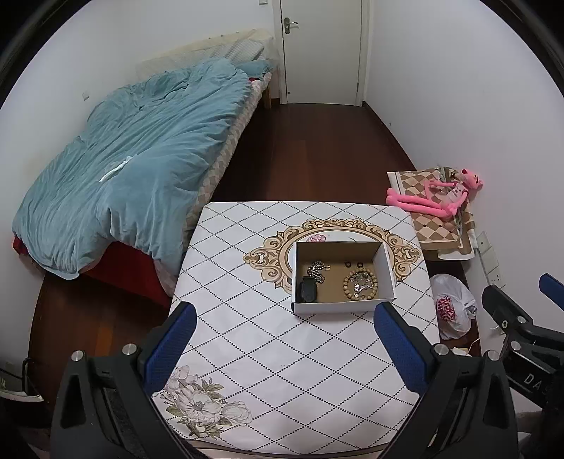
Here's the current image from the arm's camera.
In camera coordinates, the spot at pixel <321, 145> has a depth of 1.525 m.
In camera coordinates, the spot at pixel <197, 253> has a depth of 0.483 m.
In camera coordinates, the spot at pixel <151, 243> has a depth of 0.417 m.
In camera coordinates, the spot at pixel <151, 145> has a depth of 0.610 m.
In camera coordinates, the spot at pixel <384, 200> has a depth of 1.175 m.
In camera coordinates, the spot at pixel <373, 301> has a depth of 0.333 m.
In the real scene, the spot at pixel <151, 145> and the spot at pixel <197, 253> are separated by 0.470 m, point to point.
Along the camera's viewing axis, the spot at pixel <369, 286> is 0.411 m out.
